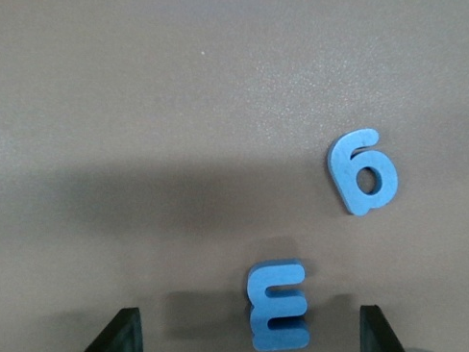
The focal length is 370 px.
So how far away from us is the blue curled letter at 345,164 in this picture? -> 14.9 cm
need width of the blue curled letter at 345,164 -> 2.4 cm
